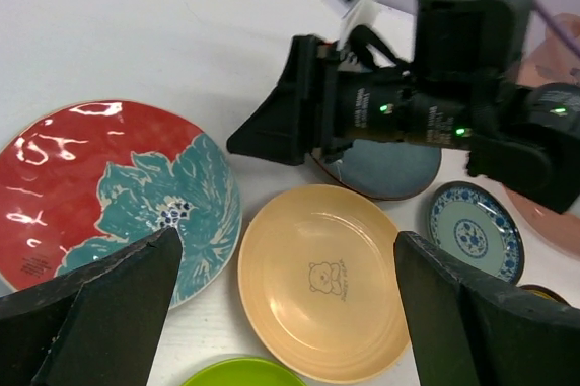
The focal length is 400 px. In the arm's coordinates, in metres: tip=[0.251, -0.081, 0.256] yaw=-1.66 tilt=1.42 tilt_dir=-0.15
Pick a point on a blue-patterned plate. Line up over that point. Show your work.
Blue-patterned plate: pixel (470, 225)
Going straight down, the gripper lands at: (187, 341)
Gap right in the picture ≈ 0.340 m
Gap up in the picture ≈ 0.166 m
Picture right, in the arm's axes = (cos(yaw), sin(yaw)) = (cos(-1.66), sin(-1.66)) = (-0.089, -0.996)
Picture up, in the arm's axes = (-sin(yaw), cos(yaw)) = (0.996, -0.089)
Move = gap right · picture right + gap up · picture up = 0.340 · (-0.089, -0.996) + 0.166 · (0.996, -0.089) = (0.135, -0.353) m
Goal = tip + move = (0.251, -0.081) + (0.135, -0.353) = (0.386, -0.434) m
Length of the move = √(0.135² + (-0.353)²) = 0.378 m
Lined up to begin with (within 0.02 m)? 0.378 ≥ 0.02, so no
